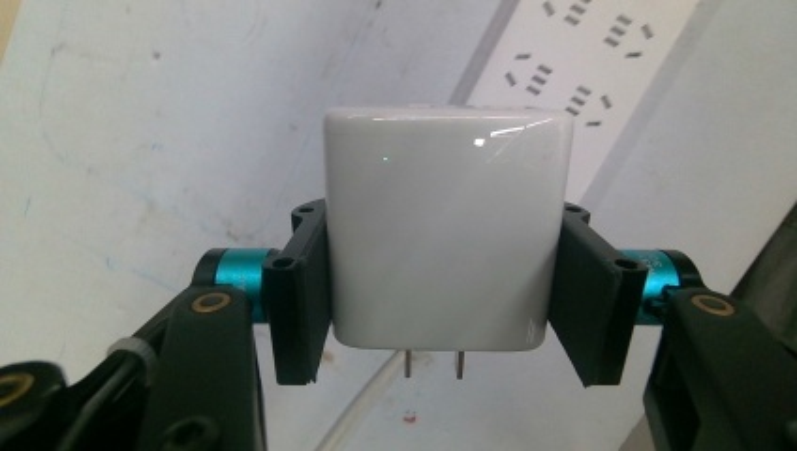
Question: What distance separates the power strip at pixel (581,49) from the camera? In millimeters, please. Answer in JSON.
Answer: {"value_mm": 226}

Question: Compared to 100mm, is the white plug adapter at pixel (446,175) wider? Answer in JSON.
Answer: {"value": false}

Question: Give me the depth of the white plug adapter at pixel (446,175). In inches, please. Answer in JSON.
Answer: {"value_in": 3.3}

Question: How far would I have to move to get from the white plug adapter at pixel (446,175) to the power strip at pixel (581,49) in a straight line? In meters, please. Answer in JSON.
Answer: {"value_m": 0.191}

